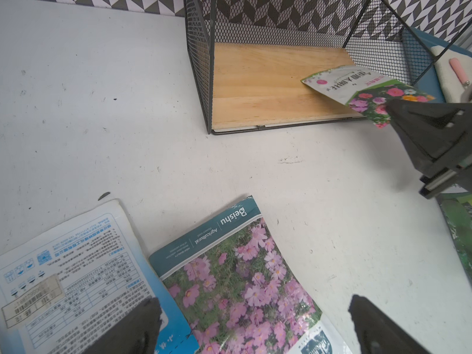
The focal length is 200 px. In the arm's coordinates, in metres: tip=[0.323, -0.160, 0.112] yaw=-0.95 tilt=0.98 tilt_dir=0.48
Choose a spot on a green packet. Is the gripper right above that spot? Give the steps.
Green packet: at (362, 89)
Spot straight below the gripper: (222, 300)
Gap right in the image ≈ 0.181 m
Gap up in the image ≈ 0.246 m
Image right, in the arm's axes = (cos(yaw), sin(yaw)) = (cos(-0.95), sin(-0.95)) = (0.582, -0.813)
Image up, in the arm's axes = (-sin(yaw), cos(yaw)) = (0.813, 0.582)
Move = gap right * image right + gap up * image up = 0.181 * (0.582, -0.813) + 0.246 * (0.813, 0.582) = (0.305, -0.004) m
New position = tip + move = (0.323, -0.160) + (0.305, -0.004) = (0.628, -0.164) m
Length of the move = sqrt(0.305^2 + (-0.004)^2) = 0.305 m
Lined up (within 0.02 m)? 0.305 >= 0.02, so no
